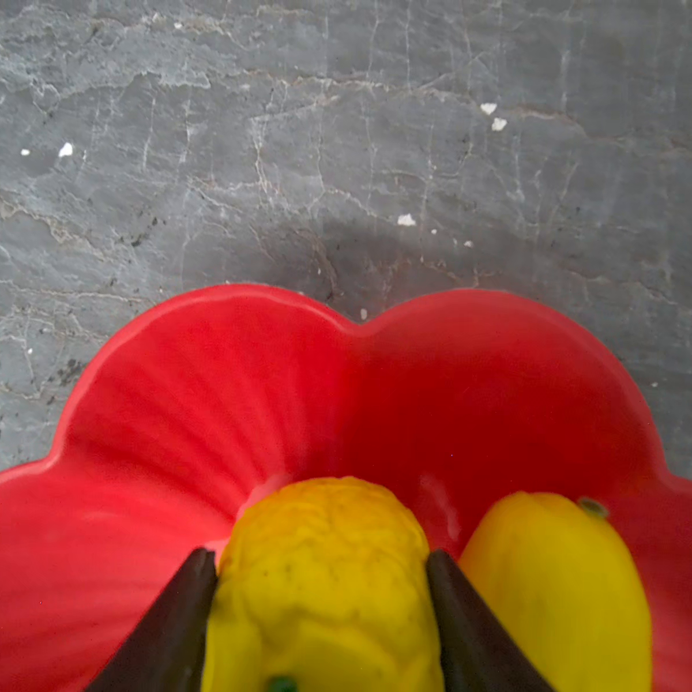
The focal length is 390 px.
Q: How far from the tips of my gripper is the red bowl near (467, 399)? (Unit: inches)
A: 2.4
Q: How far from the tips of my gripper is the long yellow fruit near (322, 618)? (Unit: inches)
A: 0.9
